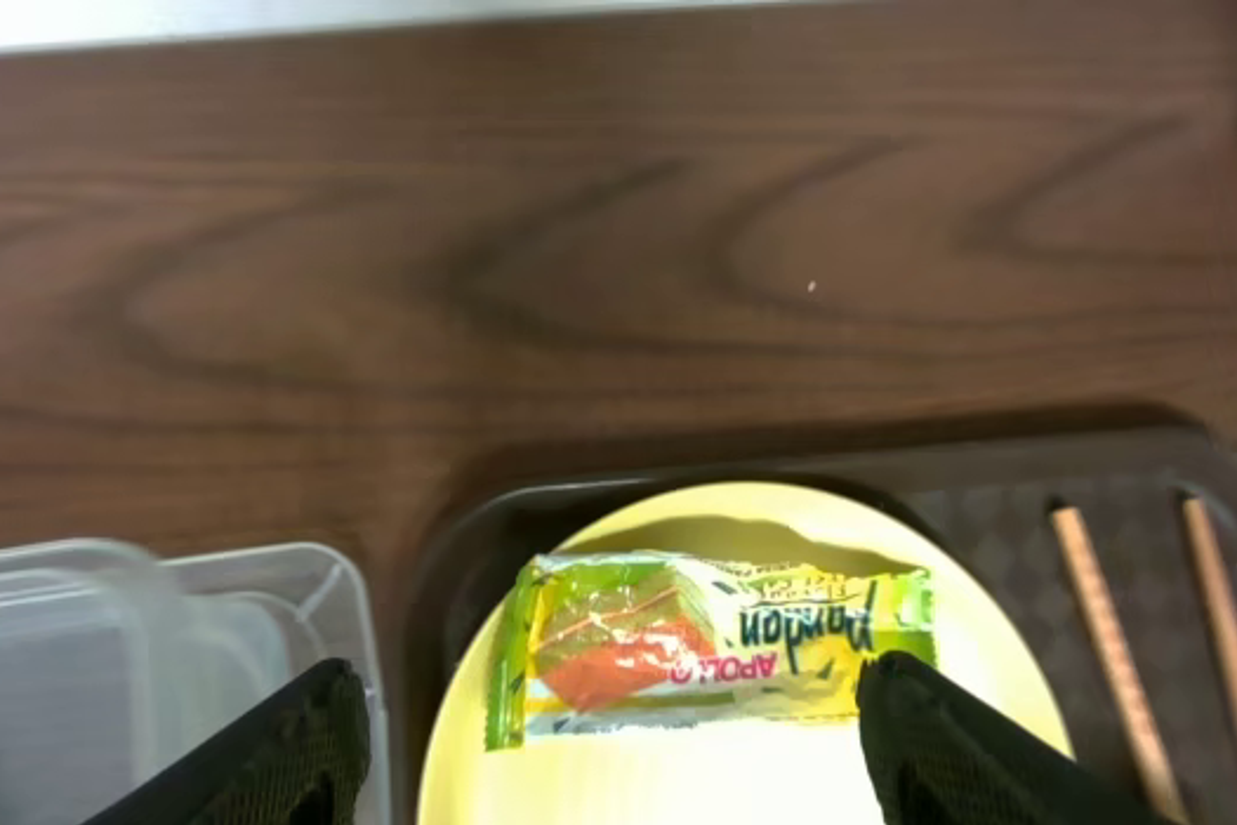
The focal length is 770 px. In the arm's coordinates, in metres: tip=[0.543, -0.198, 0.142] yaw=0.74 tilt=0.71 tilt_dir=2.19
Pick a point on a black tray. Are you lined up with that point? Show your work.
Black tray: at (969, 491)
Spot straight below the gripper: (554, 654)
Error right in the image ≈ 0.136 m
Error up in the image ≈ 0.051 m
Image right, in the arm's axes = (cos(yaw), sin(yaw)) = (cos(0.74), sin(0.74)) = (0.738, 0.674)
Image up, in the arm's axes = (-sin(yaw), cos(yaw)) = (-0.674, 0.738)
Move = error right × image right + error up × image up = 0.136 × (0.738, 0.674) + 0.051 × (-0.674, 0.738) = (0.066, 0.129) m
Goal = tip + move = (0.543, -0.198) + (0.066, 0.129) = (0.609, -0.069) m
Distance to move = √(0.066² + 0.129²) = 0.145 m
Lined up (within 0.02 m)? 0.145 ≥ 0.02, so no
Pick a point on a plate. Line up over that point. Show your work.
Plate: at (729, 781)
Spot straight below the gripper: (554, 654)
Error right in the image ≈ 0.054 m
Error up in the image ≈ -0.037 m
Image right, in the arm's axes = (cos(yaw), sin(yaw)) = (cos(0.74), sin(0.74)) = (0.738, 0.674)
Image up, in the arm's axes = (-sin(yaw), cos(yaw)) = (-0.674, 0.738)
Move = error right × image right + error up × image up = 0.054 × (0.738, 0.674) + (-0.037) × (-0.674, 0.738) = (0.065, 0.009) m
Goal = tip + move = (0.543, -0.198) + (0.065, 0.009) = (0.608, -0.189) m
Distance to move = √(0.065² + 0.009²) = 0.066 m
Already lined up (within 0.02 m)? 0.066 ≥ 0.02, so no
